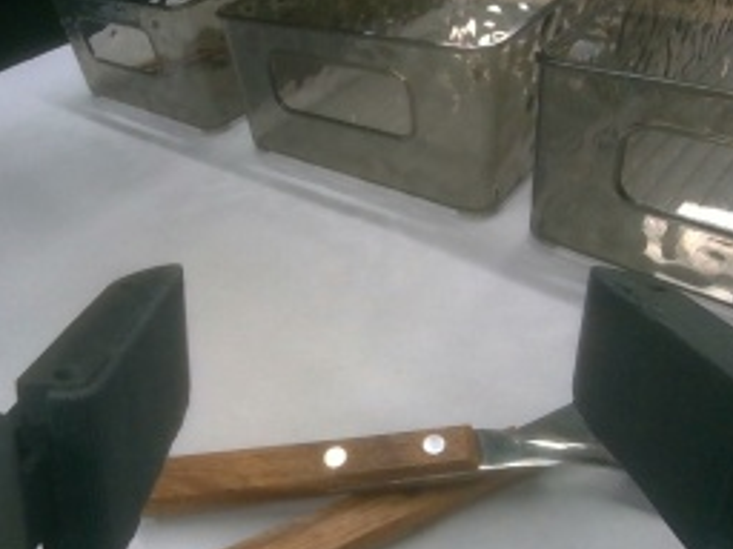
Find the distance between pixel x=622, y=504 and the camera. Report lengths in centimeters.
Around 17.3cm.
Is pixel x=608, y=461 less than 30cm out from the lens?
yes
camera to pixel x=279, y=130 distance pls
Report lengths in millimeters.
Around 323mm.
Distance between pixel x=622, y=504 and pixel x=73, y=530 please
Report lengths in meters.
It comes to 0.150m.
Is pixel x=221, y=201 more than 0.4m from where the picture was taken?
no
